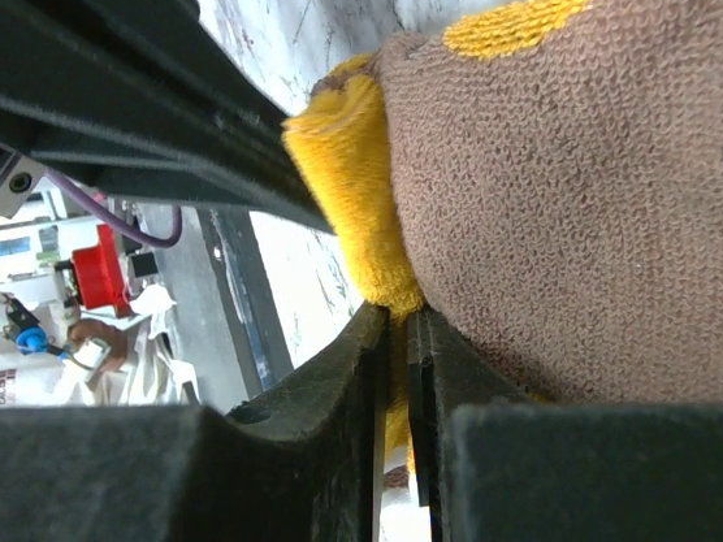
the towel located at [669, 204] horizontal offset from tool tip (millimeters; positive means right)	+38
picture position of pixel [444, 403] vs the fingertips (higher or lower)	lower
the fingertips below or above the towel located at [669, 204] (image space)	below
